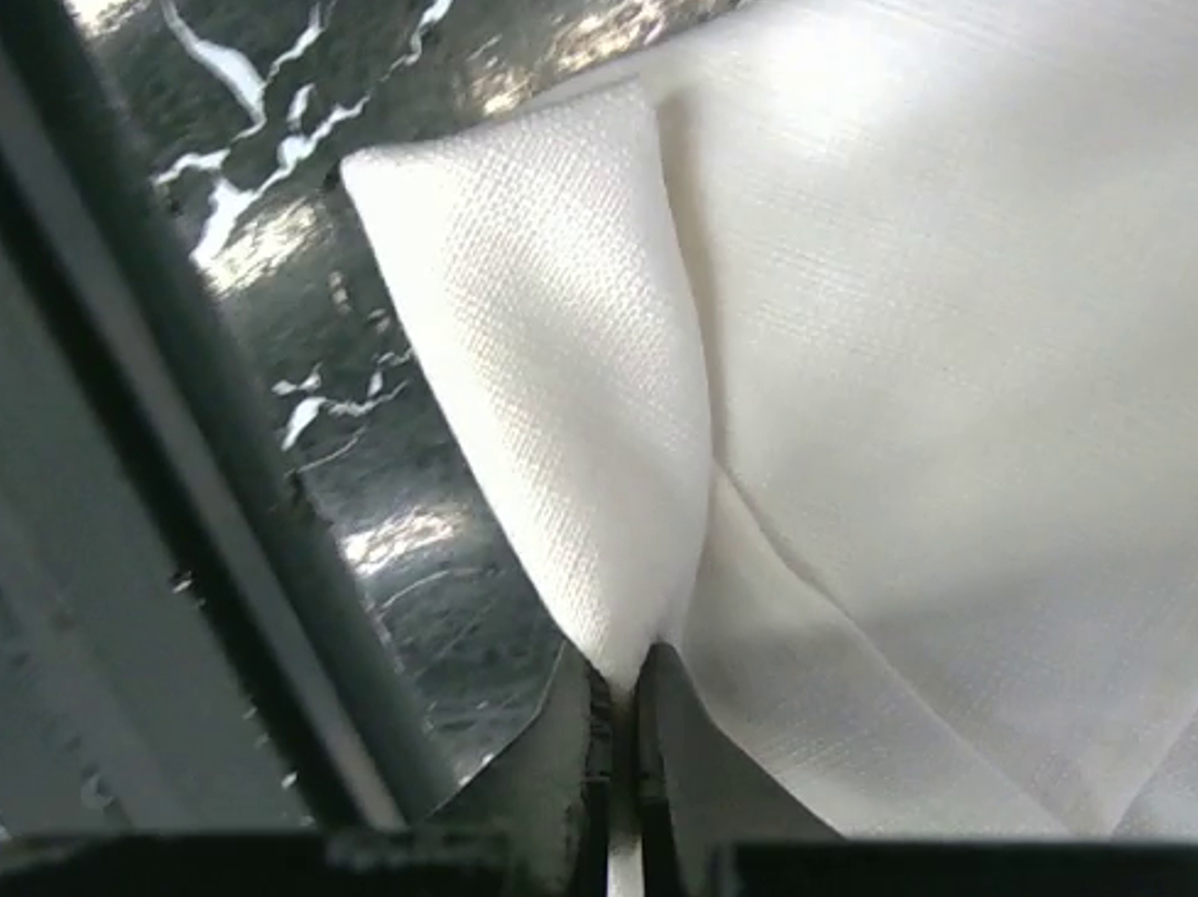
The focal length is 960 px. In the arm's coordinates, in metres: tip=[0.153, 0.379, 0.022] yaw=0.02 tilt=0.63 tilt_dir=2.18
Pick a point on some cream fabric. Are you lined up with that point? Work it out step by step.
Cream fabric: pixel (954, 302)
Going straight down, the gripper lands at: (651, 631)
Offset right in the picture: about 0.042 m
Offset up in the picture: about 0.054 m
Picture right, in the arm's axes = (cos(yaw), sin(yaw)) = (cos(0.02), sin(0.02)) = (1.000, 0.020)
Picture up, in the arm's axes = (-sin(yaw), cos(yaw)) = (-0.020, 1.000)
Move = offset right * picture right + offset up * picture up = 0.042 * (1.000, 0.020) + 0.054 * (-0.020, 1.000) = (0.041, 0.055) m
Goal = tip + move = (0.153, 0.379) + (0.041, 0.055) = (0.194, 0.434) m
Length of the move = sqrt(0.041^2 + 0.055^2) = 0.069 m
Lined up (within 0.02 m)? 0.069 >= 0.02, so no
